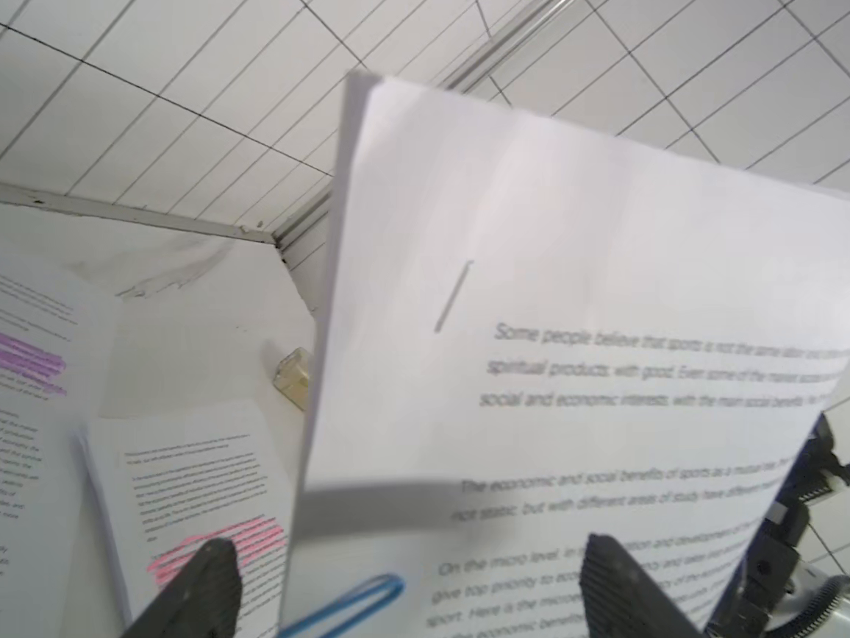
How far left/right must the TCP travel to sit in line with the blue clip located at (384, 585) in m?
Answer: left 0.003 metres
